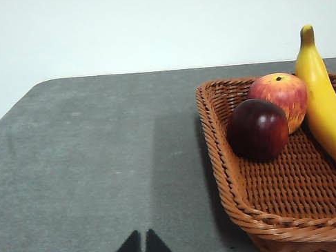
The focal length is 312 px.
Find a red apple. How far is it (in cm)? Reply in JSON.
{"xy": [283, 94], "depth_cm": 35.2}
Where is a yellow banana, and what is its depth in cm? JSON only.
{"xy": [326, 109], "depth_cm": 35.0}
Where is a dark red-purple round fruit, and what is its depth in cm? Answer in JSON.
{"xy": [257, 130], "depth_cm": 32.3}
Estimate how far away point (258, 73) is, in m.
0.635
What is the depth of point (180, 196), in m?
0.329
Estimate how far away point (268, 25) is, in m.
0.648
